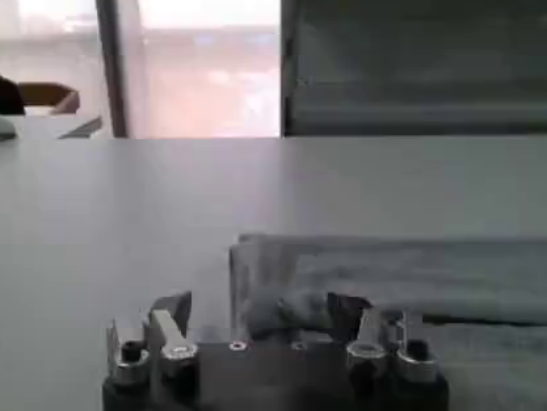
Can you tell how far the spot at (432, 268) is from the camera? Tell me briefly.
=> Estimated at 0.288 meters.
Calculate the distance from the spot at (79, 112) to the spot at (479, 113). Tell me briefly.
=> Just about 1.505 meters.
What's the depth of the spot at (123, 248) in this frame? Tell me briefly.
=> Roughly 0.315 meters from the viewpoint.
